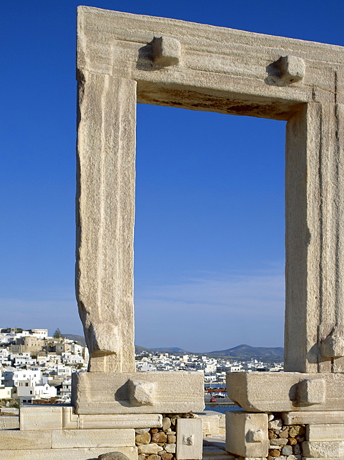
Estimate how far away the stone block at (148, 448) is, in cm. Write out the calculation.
Opposite edges: (137, 449), (162, 447)
Real size ≈ 27.6 cm
Size in pixels = √((162 - 137)² + (449 - 447)²) = 25 px
Focal length ≈ 640 px
Distance = focal length · real size / size in pixels = 640 · 27.6 / 25 = 706.6 cm
